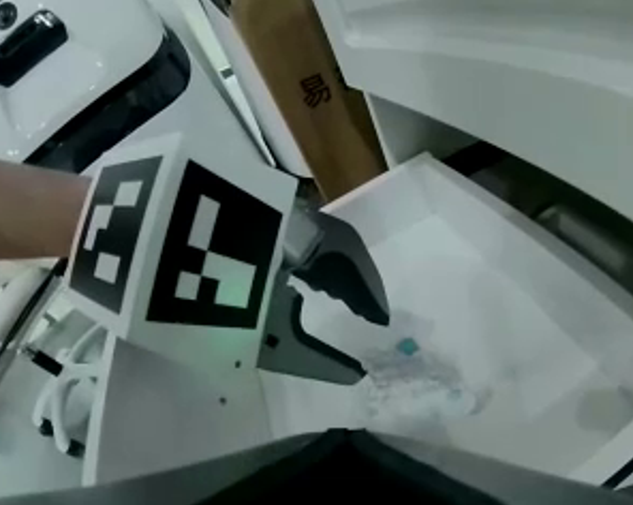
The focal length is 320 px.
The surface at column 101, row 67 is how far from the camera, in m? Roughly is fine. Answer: Approx. 0.56 meters
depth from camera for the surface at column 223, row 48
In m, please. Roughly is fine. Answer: Approx. 0.82 meters
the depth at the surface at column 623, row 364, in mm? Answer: Approx. 167 millimeters
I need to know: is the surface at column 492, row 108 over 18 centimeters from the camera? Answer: No
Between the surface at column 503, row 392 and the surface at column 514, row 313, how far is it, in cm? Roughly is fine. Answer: Approx. 8 centimeters
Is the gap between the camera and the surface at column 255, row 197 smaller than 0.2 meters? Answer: Yes
